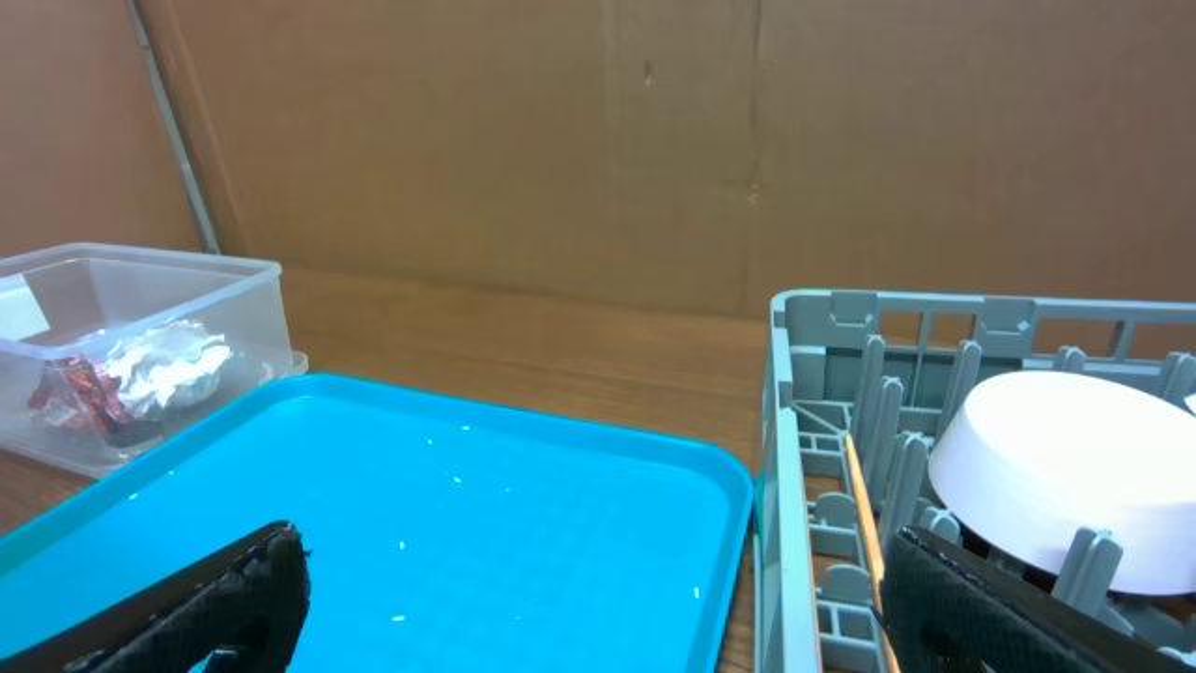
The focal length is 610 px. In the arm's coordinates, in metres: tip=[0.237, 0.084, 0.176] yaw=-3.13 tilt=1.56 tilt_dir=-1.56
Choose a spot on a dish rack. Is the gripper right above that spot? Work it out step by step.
Dish rack: pixel (873, 372)
Going straight down, the gripper lands: below the image
Gap right in the image ≈ 0.174 m
Gap up in the image ≈ 0.277 m
Image right, in the arm's axes = (cos(yaw), sin(yaw)) = (cos(-3.13), sin(-3.13)) = (-1.000, -0.012)
Image up, in the arm's axes = (-sin(yaw), cos(yaw)) = (0.012, -1.000)
Move = gap right * image right + gap up * image up = 0.174 * (-1.000, -0.012) + 0.277 * (0.012, -1.000) = (-0.171, -0.279) m
Goal = tip + move = (0.237, 0.084) + (-0.171, -0.279) = (0.066, -0.195) m
Length of the move = sqrt((-0.171)^2 + (-0.279)^2) = 0.327 m
Lined up (within 0.02 m)? 0.327 >= 0.02, so no
